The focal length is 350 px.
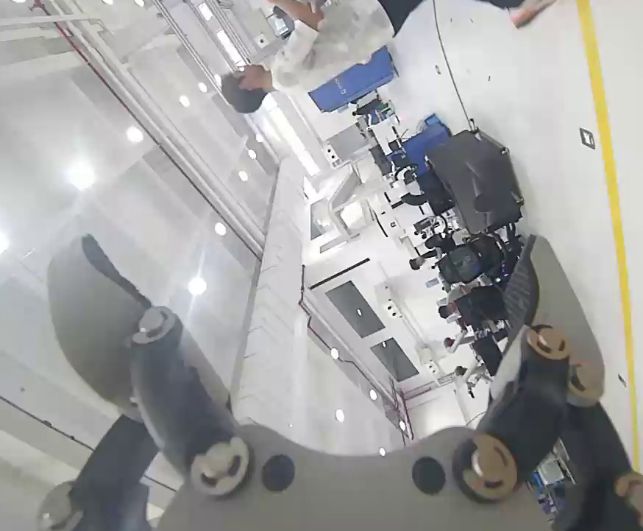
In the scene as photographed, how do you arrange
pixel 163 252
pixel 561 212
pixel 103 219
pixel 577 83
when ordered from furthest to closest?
pixel 163 252 → pixel 103 219 → pixel 561 212 → pixel 577 83

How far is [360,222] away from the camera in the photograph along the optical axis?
681.3cm

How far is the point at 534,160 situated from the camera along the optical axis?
2518mm

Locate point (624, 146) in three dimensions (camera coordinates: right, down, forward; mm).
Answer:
(1451, -554, 1429)

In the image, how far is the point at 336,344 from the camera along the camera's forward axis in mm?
7197

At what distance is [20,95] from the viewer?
10.365 feet

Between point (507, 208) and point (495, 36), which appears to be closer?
point (495, 36)

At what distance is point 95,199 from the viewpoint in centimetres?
353.8

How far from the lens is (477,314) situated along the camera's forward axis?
362.8 centimetres

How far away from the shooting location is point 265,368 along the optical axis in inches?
178.46

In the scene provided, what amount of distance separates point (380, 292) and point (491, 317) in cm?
402.8

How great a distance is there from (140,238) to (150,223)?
263mm

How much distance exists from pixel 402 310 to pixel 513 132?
5.382 metres

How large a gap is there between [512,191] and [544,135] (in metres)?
1.078

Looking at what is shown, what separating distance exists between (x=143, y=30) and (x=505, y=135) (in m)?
5.222

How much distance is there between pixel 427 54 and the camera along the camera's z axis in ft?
12.687

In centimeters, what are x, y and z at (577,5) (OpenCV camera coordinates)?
(111.3, -112.3, 123.4)

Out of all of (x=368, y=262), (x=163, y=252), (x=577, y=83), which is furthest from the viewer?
(x=368, y=262)

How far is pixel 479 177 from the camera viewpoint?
120.85 inches

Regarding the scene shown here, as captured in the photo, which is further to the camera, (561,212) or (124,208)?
(124,208)

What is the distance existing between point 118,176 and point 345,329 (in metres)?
5.145

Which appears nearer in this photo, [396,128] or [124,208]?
[124,208]

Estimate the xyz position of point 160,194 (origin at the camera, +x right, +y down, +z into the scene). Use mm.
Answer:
(-1953, -861, 4315)
